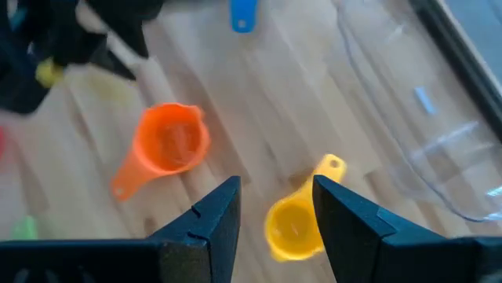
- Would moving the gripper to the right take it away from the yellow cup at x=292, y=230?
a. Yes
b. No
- b.
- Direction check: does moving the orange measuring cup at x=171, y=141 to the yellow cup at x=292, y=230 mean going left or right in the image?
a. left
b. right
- b.
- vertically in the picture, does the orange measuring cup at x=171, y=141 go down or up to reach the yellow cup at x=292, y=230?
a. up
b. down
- b.
